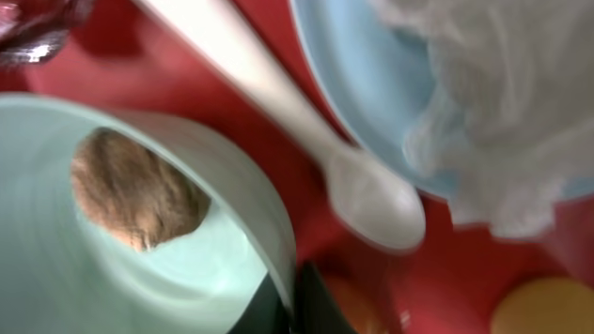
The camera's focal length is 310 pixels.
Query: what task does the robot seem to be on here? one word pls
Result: Tidying
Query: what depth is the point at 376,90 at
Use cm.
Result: 11.9 cm
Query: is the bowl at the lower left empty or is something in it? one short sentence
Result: It's not empty, there's a brown lump in it.
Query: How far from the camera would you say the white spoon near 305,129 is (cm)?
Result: 12.3 cm
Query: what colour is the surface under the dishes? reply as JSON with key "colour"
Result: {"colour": "red"}
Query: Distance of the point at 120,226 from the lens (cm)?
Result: 11.3 cm
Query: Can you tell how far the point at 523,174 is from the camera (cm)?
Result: 12.2 cm
